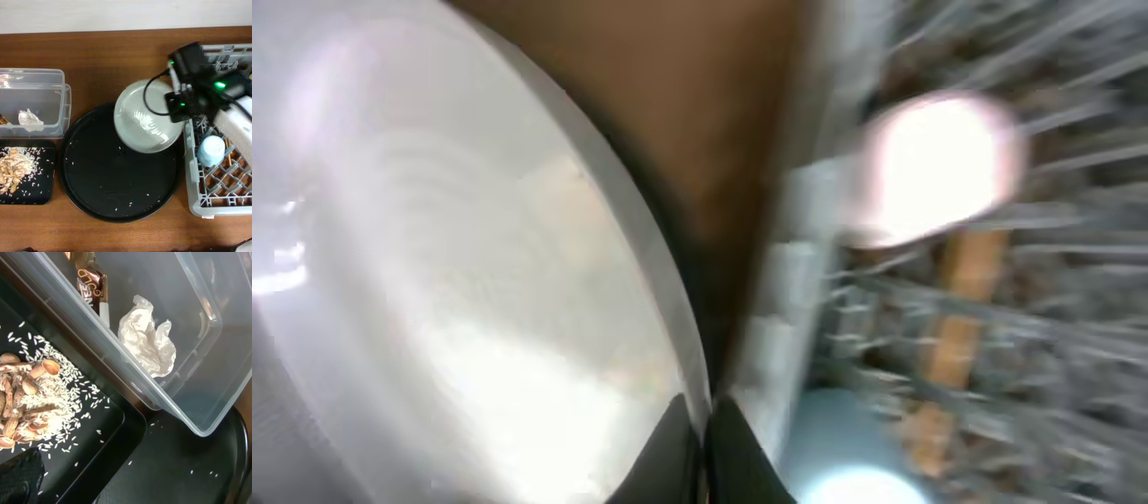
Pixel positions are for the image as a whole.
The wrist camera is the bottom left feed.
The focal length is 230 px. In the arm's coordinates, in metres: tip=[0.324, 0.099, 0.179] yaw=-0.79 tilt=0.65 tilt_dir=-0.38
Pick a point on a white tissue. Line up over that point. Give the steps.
White tissue: at (145, 334)
Going straight down, the gripper lands at: (55, 379)
Gap right in the picture ≈ 0.090 m
Gap up in the picture ≈ 0.047 m
Picture right, in the arm's axes = (cos(yaw), sin(yaw)) = (cos(-0.79), sin(-0.79)) = (0.704, -0.710)
Picture up, in the arm's axes = (-sin(yaw), cos(yaw)) = (0.710, 0.704)
Move = gap right * picture right + gap up * picture up = 0.090 * (0.704, -0.710) + 0.047 * (0.710, 0.704) = (0.097, -0.031) m
Goal = tip + move = (0.324, 0.099) + (0.097, -0.031) = (0.421, 0.068) m
Distance to move = sqrt(0.097^2 + (-0.031)^2) = 0.102 m
Lined up before moving (within 0.02 m)? 0.102 >= 0.02, so no
